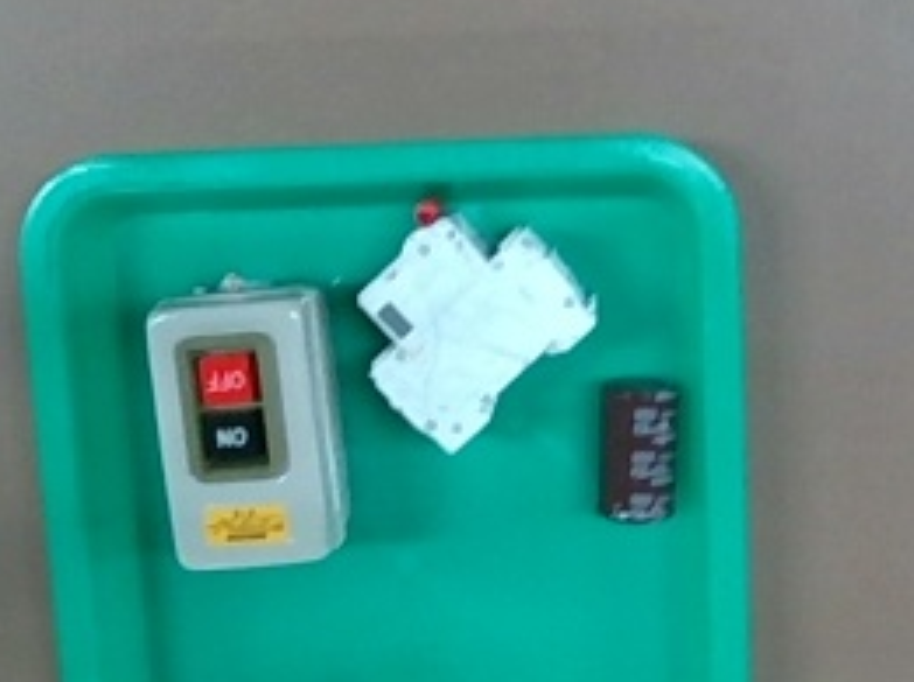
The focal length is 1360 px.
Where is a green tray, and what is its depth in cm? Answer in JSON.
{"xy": [562, 659], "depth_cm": 54.5}
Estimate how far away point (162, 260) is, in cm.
52.2
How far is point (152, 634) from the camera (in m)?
0.547
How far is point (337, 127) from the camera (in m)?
0.516
